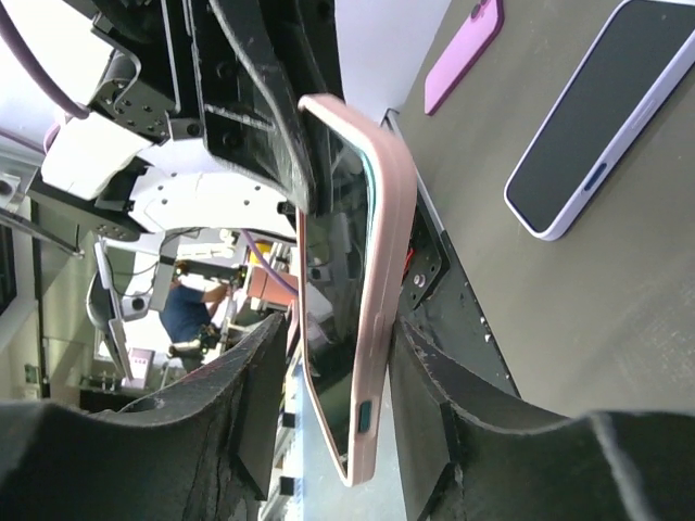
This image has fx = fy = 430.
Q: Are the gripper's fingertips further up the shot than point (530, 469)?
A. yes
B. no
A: A
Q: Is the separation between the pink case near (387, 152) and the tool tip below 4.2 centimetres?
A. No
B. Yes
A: A
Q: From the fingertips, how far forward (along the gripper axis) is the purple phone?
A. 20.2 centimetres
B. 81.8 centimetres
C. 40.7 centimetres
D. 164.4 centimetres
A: C
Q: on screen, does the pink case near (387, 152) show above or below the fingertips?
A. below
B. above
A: B
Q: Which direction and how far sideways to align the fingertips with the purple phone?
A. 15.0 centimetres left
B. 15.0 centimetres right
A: B
